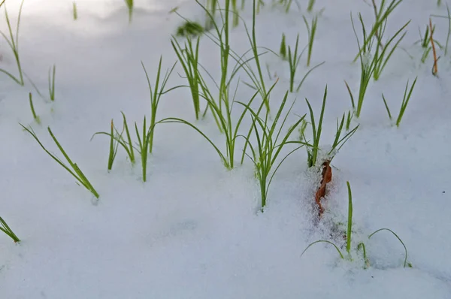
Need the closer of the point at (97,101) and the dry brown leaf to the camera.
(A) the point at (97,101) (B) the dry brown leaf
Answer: (B)
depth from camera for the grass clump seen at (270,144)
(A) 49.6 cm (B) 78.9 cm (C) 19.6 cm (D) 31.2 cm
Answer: (A)
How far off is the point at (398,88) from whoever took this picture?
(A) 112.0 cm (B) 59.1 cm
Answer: (B)
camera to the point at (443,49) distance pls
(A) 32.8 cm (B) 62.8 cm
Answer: (B)
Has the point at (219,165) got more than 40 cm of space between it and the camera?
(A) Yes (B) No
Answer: (A)
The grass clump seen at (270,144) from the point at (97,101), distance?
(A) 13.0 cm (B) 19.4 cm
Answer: (B)
